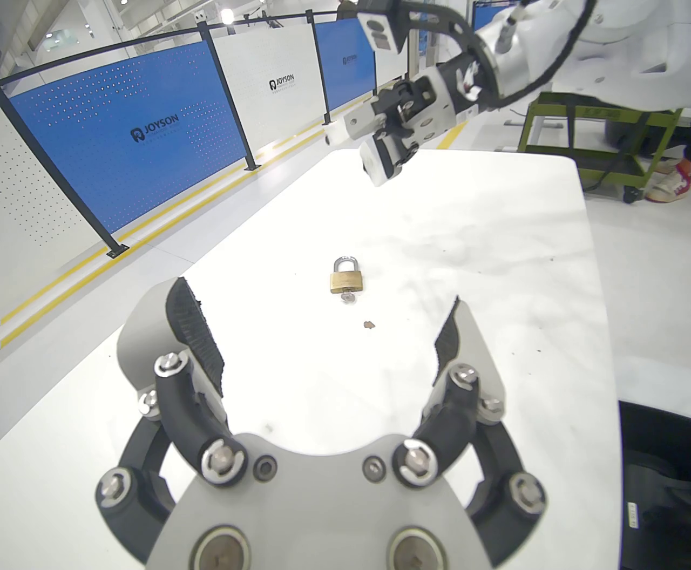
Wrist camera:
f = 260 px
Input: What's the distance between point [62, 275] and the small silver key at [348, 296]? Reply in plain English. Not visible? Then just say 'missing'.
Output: Point [62, 275] and the small silver key at [348, 296] sit about 2.160 m from each other.
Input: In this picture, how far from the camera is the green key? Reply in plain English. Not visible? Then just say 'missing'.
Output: missing
